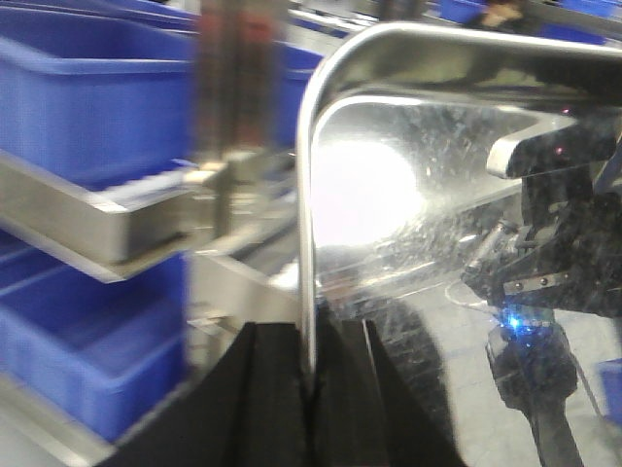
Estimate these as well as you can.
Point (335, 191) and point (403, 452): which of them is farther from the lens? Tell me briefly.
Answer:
Point (335, 191), it's more distant.
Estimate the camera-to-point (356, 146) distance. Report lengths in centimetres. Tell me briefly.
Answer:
Around 16.6 cm.
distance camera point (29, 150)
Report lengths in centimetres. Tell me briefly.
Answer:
About 59.3 cm.
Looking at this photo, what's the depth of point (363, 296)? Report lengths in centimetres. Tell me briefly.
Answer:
Approximately 15.7 cm.
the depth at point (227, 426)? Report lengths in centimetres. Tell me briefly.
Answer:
It's roughly 7.4 cm from the lens.
